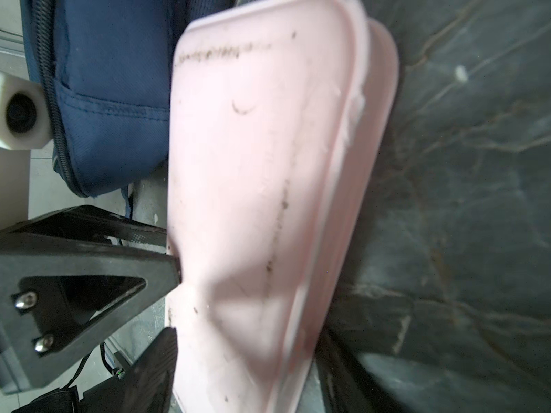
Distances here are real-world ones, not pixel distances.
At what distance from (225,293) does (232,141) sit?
0.193ft

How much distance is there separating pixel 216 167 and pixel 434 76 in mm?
72

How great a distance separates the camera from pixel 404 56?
0.226 ft

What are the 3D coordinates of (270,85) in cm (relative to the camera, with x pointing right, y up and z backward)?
(-0.2, 3.4, -6.9)

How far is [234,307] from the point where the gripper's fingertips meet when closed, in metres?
0.013

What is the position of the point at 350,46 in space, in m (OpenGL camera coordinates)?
(0.018, 0.036, -0.058)

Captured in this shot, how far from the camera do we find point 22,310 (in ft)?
0.285

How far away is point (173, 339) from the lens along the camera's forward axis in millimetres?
83

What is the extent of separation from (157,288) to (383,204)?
0.110 m

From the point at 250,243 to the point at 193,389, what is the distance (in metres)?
0.105

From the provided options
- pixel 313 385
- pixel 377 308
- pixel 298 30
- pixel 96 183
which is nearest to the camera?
pixel 298 30

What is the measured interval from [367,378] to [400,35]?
0.299 ft

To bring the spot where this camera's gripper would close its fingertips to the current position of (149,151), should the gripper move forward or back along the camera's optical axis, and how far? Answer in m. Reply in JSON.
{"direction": "forward", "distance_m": 0.037}

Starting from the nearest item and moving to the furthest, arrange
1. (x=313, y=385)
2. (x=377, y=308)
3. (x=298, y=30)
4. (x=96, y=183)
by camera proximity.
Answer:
(x=298, y=30), (x=377, y=308), (x=313, y=385), (x=96, y=183)

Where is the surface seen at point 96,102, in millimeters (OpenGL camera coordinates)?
(-83, 45, -98)

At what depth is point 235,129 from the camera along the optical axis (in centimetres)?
8.1

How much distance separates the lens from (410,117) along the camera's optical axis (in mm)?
70

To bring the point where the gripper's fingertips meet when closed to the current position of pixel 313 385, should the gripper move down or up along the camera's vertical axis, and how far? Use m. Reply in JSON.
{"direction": "down", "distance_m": 0.025}

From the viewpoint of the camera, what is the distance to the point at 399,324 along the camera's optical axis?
7.9 cm

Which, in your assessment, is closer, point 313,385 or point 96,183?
point 313,385

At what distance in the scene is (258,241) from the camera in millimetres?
81

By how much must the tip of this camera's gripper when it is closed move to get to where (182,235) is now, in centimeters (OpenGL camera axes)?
(-3.8, 3.6, -2.4)

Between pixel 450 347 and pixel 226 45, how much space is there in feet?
0.368

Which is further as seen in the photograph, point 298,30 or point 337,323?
point 337,323

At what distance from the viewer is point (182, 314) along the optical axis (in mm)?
129

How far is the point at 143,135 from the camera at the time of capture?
0.120 metres

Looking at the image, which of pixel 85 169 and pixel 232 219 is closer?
pixel 232 219
